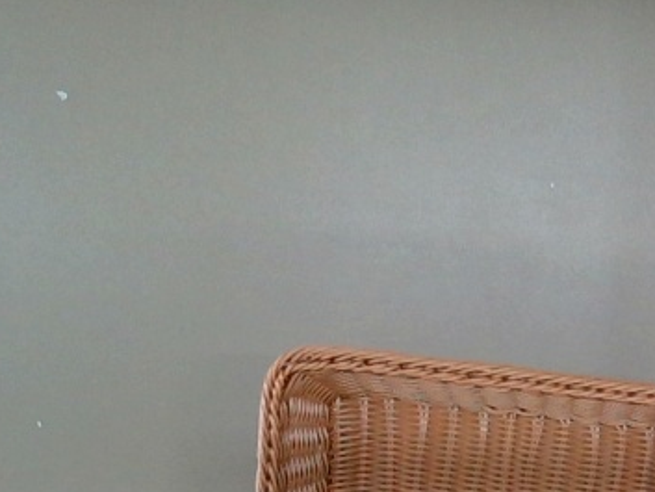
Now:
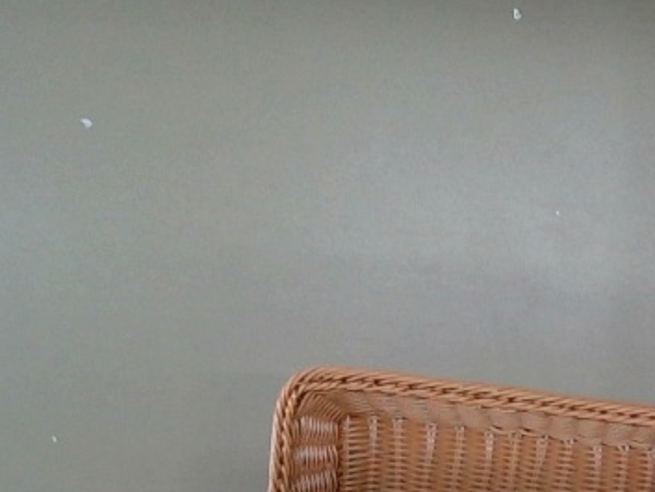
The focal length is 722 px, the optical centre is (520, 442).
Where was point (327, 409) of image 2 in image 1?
[316, 390]
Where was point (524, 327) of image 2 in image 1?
[518, 304]
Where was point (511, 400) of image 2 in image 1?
[504, 378]
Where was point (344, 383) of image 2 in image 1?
[332, 363]
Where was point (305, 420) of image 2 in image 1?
[293, 402]
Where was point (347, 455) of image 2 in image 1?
[339, 437]
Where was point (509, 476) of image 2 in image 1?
[504, 457]
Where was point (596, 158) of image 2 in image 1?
[591, 127]
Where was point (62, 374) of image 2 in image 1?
[45, 357]
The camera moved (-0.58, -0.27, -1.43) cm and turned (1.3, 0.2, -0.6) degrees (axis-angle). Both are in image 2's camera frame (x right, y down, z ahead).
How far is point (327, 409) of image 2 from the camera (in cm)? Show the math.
Match in image 1: (316, 390)
Lens distortion: small
Without the rotation = (316, 390) rotated by (-1.3, -0.2, 0.6) degrees = (314, 404)
Parallax in x = 314 − 327 = -13 px
Pixels from centre = 314 − 520 = -206 px
Depth = (focal length × move right − pixels from centre × move ahead) / parallax = (722 × (-0.58) − (-206) × (-1.43)) / (-13) = (-418.76 − 294.58) / (-13) = -713.34 / (-13) = 54.9 cm
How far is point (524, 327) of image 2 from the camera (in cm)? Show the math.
Match in image 1: (518, 304)
Lens distortion: small
Without the rotation = (518, 304) rotated by (-1.3, -0.2, 0.6) degrees = (517, 321)
Parallax in x = 517 − 524 = -7 px, too small to triangulate
Depth ≈ 56.4 cm
